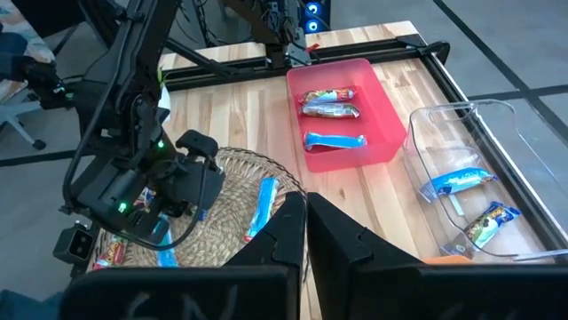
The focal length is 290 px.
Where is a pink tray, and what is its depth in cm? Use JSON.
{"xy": [377, 124], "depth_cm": 60.7}
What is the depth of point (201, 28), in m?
1.669
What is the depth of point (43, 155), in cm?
181.6
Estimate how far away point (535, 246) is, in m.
0.424
